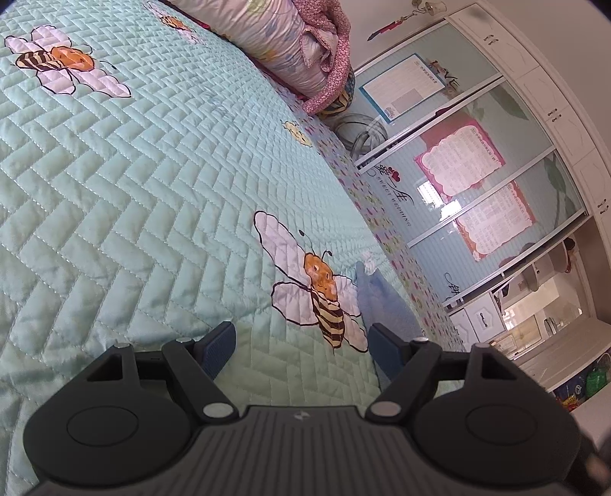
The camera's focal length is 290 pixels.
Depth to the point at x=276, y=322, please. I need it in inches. The point at x=276, y=322 sits about 9.1 in away.
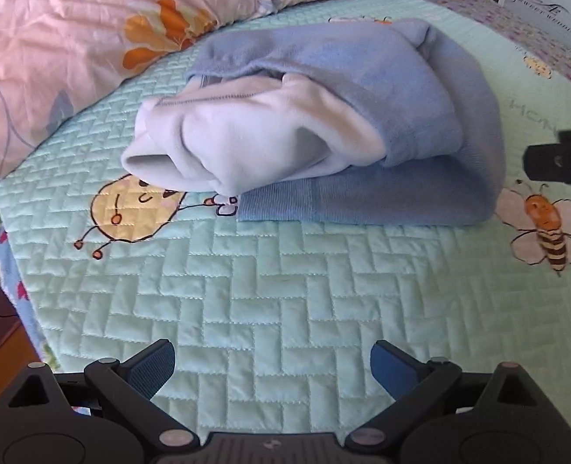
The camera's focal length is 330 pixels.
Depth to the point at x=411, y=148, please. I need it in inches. The point at x=411, y=148 sits about 8.6 in away.
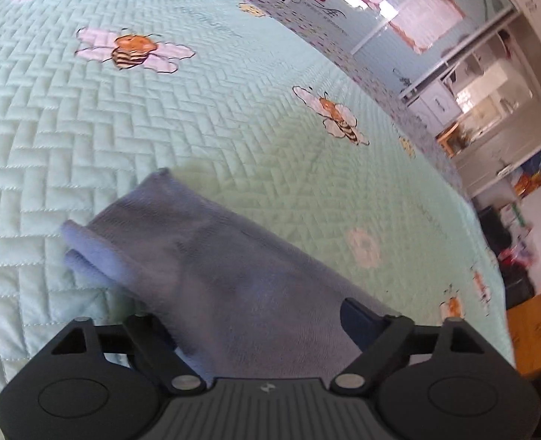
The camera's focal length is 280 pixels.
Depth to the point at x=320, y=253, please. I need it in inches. The point at x=320, y=253 sits about 9.2 in away.
